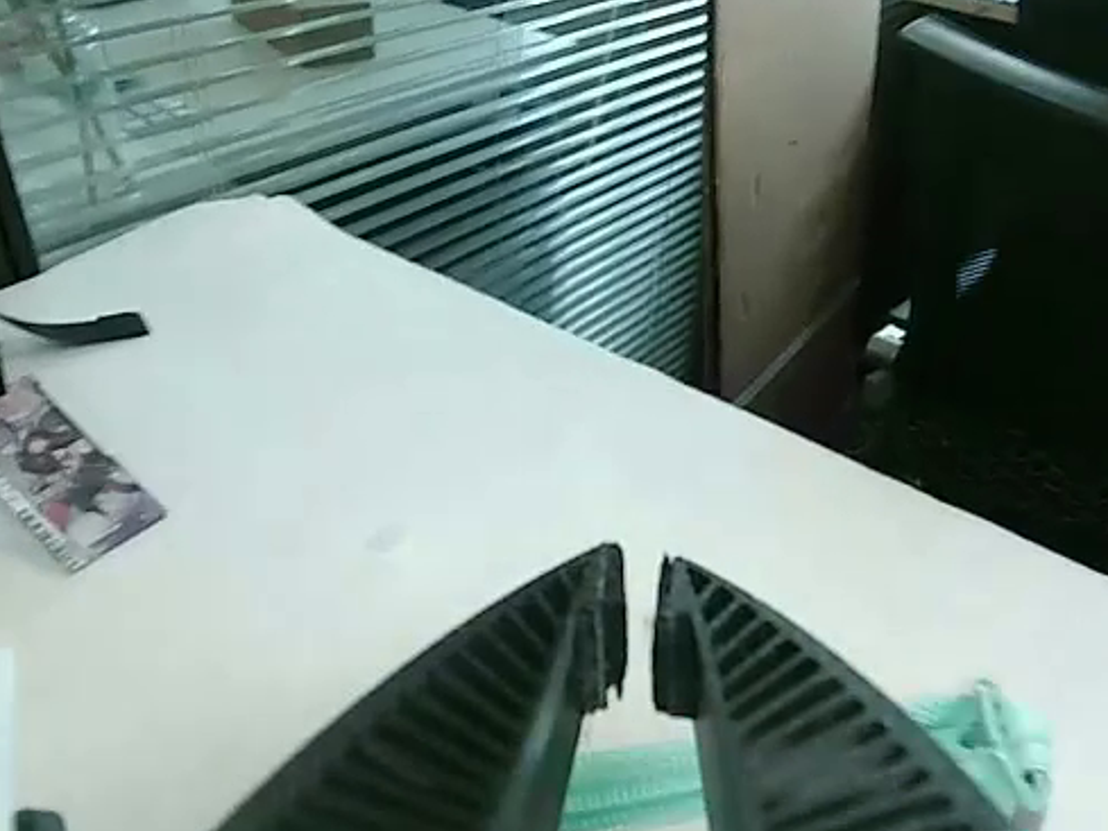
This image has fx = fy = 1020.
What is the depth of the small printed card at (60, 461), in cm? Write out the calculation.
True size ≈ 4.5 cm
Edge pixels: (12, 508), (88, 436)
Size in the image = sqrt((88 - 12)^2 + (508 - 436)^2) = 105 px
Distance from the camera = focal length * true size / size in the image = 1020 * 4.5 / 105 = 43.7 cm
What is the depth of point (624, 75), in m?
1.178
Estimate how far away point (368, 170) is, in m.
0.921
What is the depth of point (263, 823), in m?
0.085
